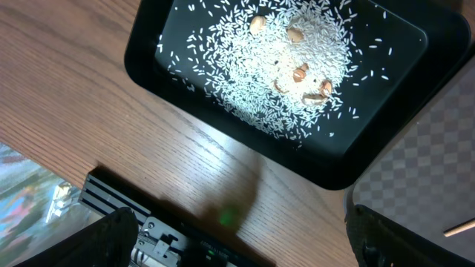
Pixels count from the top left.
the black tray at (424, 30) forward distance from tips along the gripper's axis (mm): 172
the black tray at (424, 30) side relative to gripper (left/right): right
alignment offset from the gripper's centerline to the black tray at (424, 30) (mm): right 173; up 61
